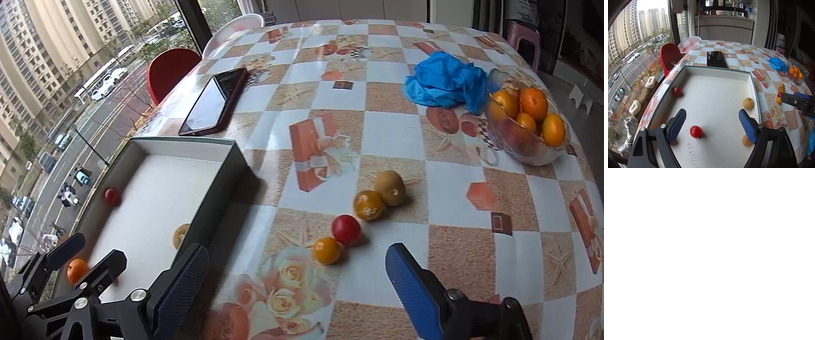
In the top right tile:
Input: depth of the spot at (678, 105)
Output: 7.2 inches
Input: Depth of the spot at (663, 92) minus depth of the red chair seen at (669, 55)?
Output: -21.3 inches
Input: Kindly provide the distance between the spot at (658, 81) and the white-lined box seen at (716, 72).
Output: 34.7 inches
